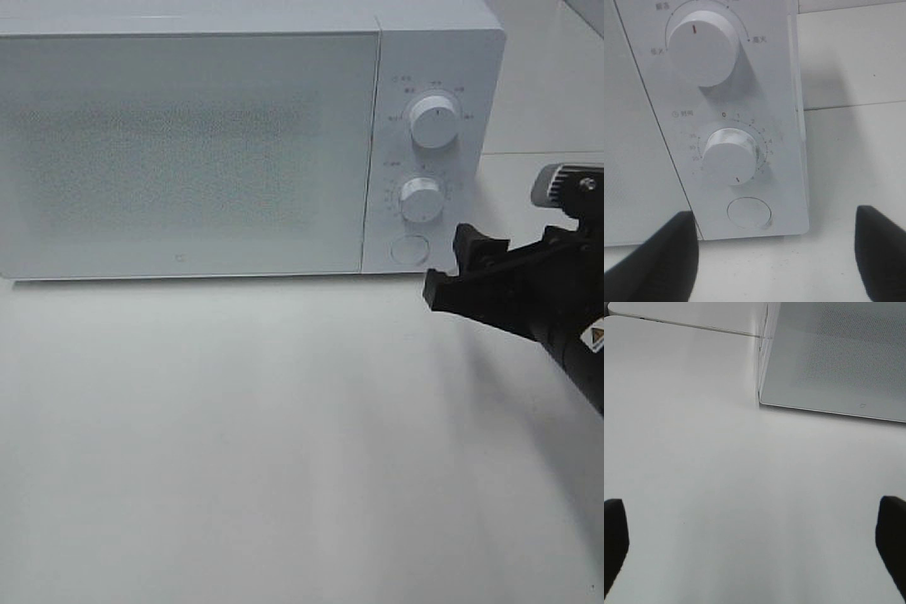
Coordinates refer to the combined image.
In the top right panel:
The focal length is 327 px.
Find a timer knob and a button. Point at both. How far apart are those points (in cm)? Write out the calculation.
Timer knob: pixel (729, 155), depth ≈ 21.0 cm
Button: pixel (750, 214), depth ≈ 25.7 cm
Offset across the image ≈ 4.8 cm
Depth offset = 25.7 − 21.0 = 4.7 cm
Distance = √(offset across the image² + depth offset²) = √(4.8² + 4.7²) = 6.7 cm
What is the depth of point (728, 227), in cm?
26.6
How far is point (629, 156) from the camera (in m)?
0.23
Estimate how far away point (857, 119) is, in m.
0.44
